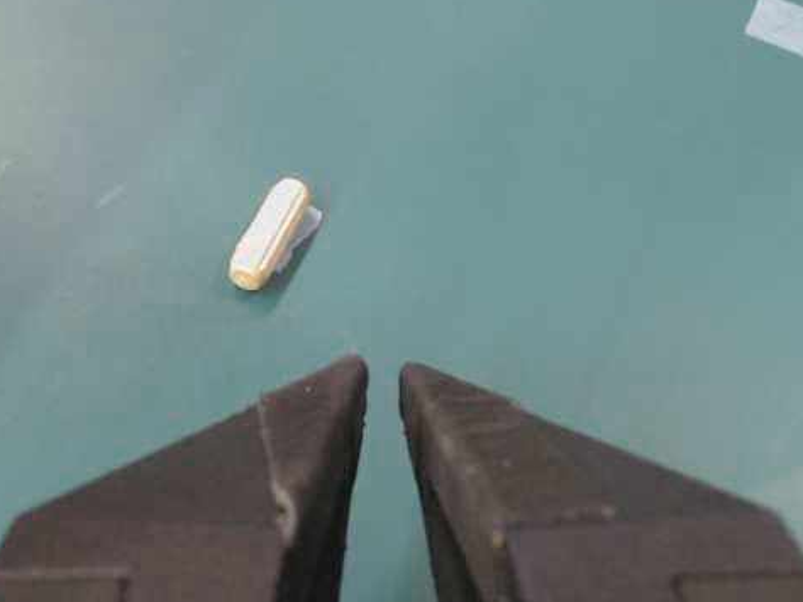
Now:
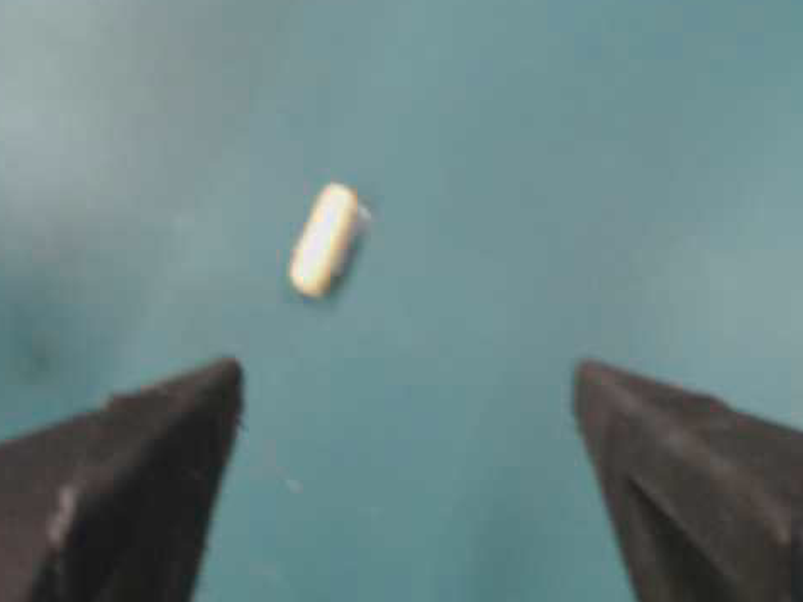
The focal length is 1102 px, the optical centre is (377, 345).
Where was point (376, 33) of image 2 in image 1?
[344, 40]
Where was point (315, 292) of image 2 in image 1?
[254, 288]
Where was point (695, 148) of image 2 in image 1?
[671, 194]
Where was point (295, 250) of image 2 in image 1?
[238, 241]
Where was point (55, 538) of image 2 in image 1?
on the gripper
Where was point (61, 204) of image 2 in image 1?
out of view
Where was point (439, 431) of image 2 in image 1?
[382, 454]
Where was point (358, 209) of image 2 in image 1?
[309, 207]
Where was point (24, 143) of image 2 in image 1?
out of view
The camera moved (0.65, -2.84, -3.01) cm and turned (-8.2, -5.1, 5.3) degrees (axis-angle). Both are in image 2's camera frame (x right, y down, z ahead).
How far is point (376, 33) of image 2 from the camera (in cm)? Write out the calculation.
Match in image 1: (344, 40)
Lens distortion: small
Without the rotation = (344, 40) rotated by (8.2, 5.1, -5.3) degrees = (406, -138)
Disparity in y = -138 - 33 = -171 px
Pixels from centre = -138 - 345 = -483 px
Depth = (focal length * move down - pixels from centre * move ahead) / disparity = (1102 * (-2.84) - (-483) * (-3.01)) / (-171) = (-3129.68 - 1453.83) / (-171) = -4583.51 / (-171) = 26.8 cm
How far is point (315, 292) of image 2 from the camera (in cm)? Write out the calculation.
Match in image 1: (254, 288)
Lens distortion: small
Without the rotation = (254, 288) rotated by (8.2, 5.1, -5.3) degrees = (339, 136)
Disparity in y = 136 - 292 = -156 px
Pixels from centre = 136 - 345 = -209 px
Depth = (focal length * move down - pixels from centre * move ahead) / disparity = (1102 * (-2.84) - (-209) * (-3.01)) / (-156) = (-3129.68 - 629.09) / (-156) = -3758.77 / (-156) = 24.1 cm
